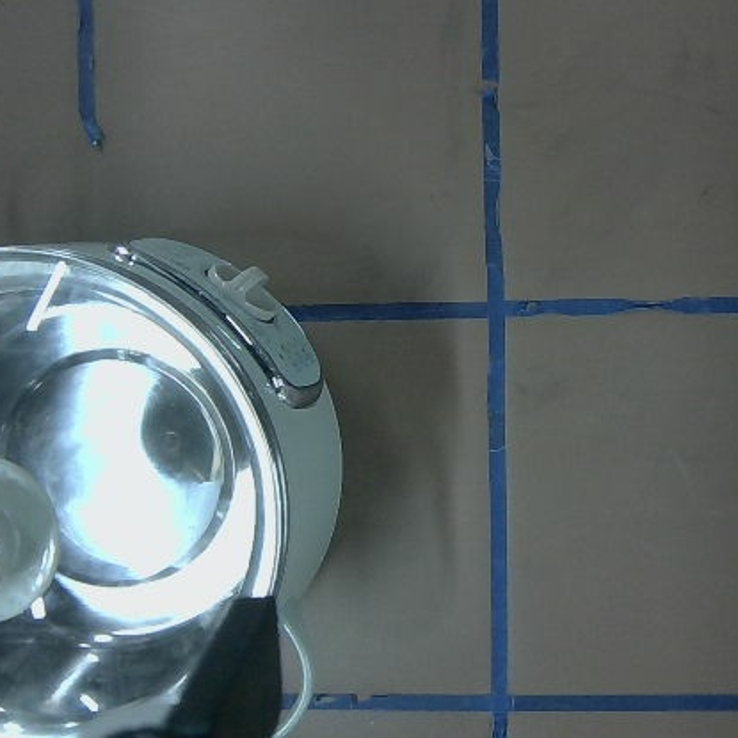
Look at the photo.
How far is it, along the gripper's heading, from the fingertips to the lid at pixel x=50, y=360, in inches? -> Looks like 11.3 inches.
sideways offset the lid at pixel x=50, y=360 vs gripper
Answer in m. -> Best guess: 0.235 metres to the left.
